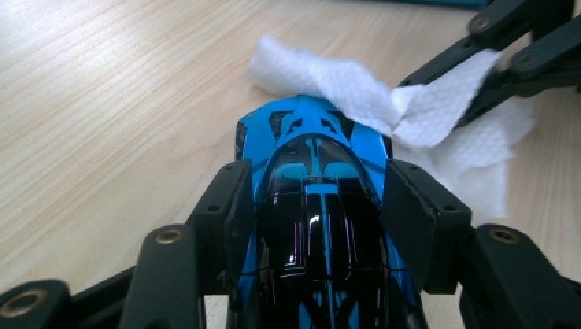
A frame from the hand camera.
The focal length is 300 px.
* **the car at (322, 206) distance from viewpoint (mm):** 100
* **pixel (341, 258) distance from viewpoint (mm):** 92
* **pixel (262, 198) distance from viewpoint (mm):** 104
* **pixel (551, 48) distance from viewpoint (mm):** 109
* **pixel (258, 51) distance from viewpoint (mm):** 161
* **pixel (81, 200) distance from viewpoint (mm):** 133
